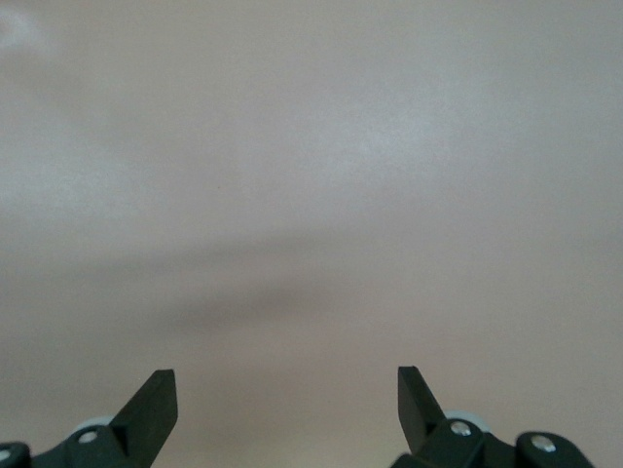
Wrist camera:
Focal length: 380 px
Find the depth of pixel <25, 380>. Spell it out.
sixty-six centimetres
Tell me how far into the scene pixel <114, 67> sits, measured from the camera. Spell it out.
fifty-nine centimetres
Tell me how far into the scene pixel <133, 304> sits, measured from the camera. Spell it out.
sixty-four centimetres
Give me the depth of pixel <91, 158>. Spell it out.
sixty-one centimetres
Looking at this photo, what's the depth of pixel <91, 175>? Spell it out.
sixty-one centimetres
